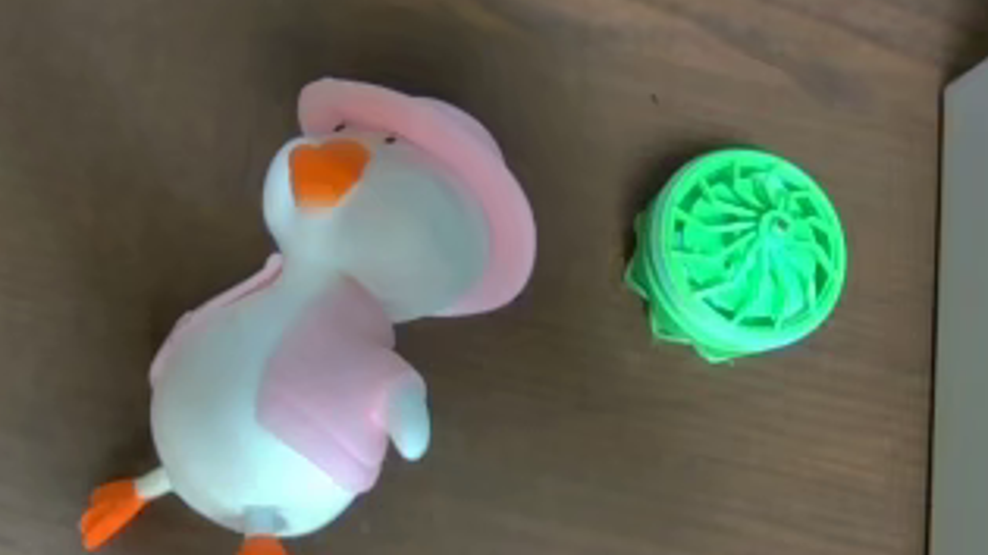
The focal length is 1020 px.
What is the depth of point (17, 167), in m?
0.253
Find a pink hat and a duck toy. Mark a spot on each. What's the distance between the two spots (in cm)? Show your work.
Pink hat: pixel (337, 101), depth ≈ 22.4 cm
Duck toy: pixel (290, 393), depth ≈ 20.5 cm
Offset in the image plane ≈ 6.5 cm
Depth offset = 22.4 − 20.5 = 1.9 cm
Distance = √(offset in the image plane² + depth offset²) = √(6.5² + 1.9²) = 6.8 cm
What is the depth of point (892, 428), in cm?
28.0
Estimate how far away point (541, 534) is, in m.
0.260
